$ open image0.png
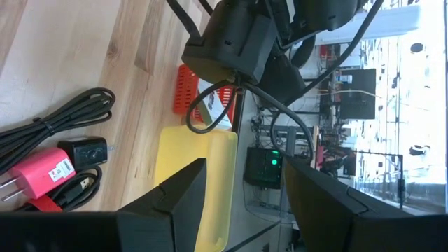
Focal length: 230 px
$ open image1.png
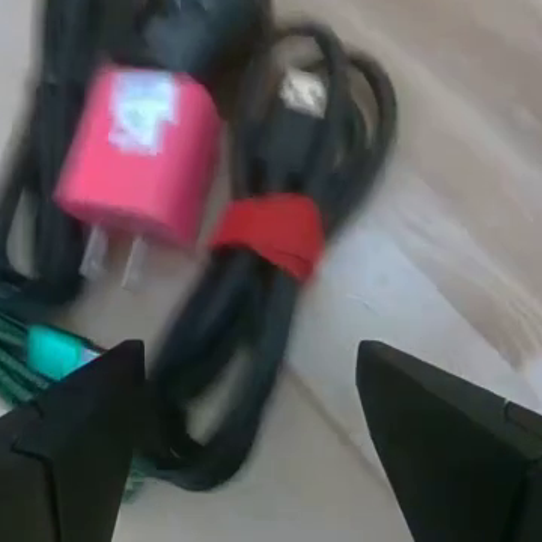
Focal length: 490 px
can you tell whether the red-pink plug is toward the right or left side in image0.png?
left
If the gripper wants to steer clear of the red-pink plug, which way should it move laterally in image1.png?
right
